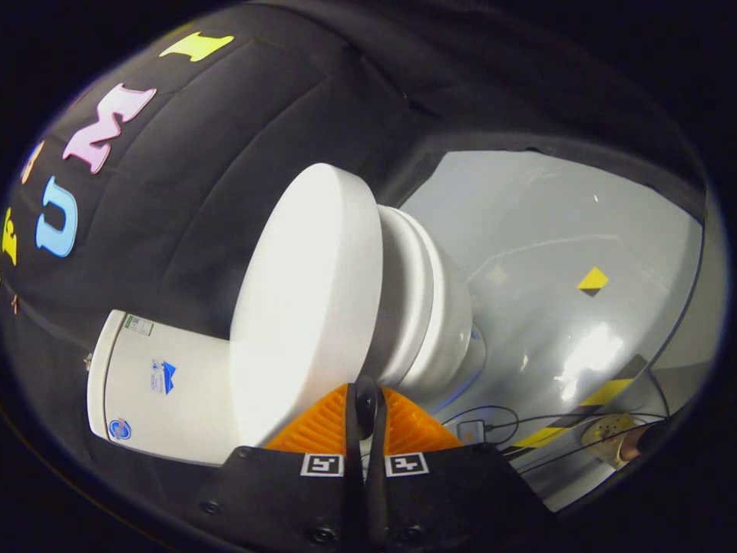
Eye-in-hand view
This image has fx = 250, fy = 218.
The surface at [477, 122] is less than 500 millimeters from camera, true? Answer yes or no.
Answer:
no
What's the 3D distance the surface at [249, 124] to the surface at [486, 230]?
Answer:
about 775 millimeters
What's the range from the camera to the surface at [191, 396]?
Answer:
about 319 millimeters
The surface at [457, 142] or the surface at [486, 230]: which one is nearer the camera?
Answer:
the surface at [486, 230]
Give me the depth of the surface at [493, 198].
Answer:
about 651 millimeters
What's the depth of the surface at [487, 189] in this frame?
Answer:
about 671 millimeters
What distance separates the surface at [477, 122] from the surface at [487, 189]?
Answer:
about 307 millimeters
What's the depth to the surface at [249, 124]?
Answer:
about 552 millimeters
